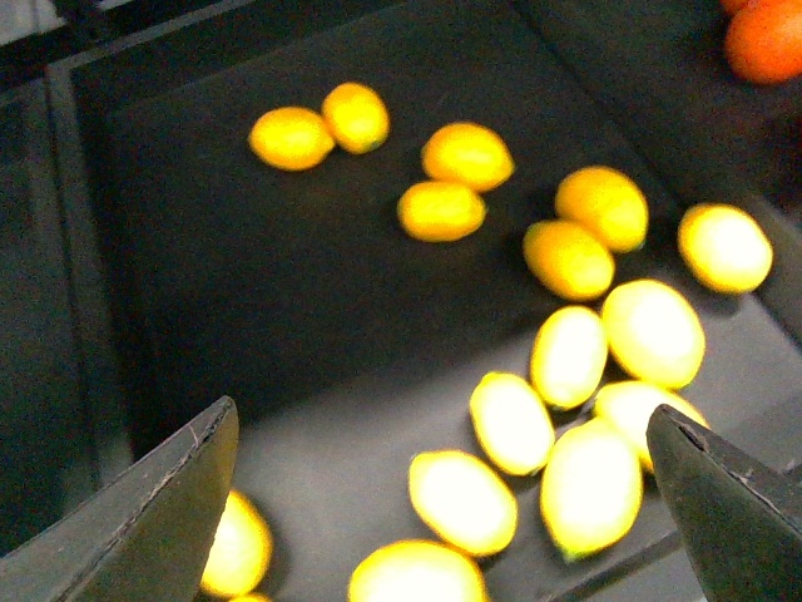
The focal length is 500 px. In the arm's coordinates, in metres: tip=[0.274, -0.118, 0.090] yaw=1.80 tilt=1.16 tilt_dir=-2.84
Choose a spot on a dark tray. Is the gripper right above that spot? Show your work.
Dark tray: pixel (252, 315)
Where the gripper would land: (476, 588)
Offset right in the picture ≈ -0.196 m
Offset up in the picture ≈ 0.236 m
Picture right, in the arm's axes = (cos(yaw), sin(yaw)) = (cos(1.80), sin(1.80)) = (-0.227, 0.974)
Picture up, in the arm's axes = (-sin(yaw), cos(yaw)) = (-0.974, -0.227)
Move = offset right × picture right + offset up × picture up = -0.196 × (-0.227, 0.974) + 0.236 × (-0.974, -0.227) = (-0.185, -0.244) m
Goal = tip + move = (0.274, -0.118) + (-0.185, -0.244) = (0.089, -0.362) m
Distance to move = √((-0.185)² + (-0.244)²) = 0.306 m
Lined up (within 0.02 m)? 0.306 ≥ 0.02, so no
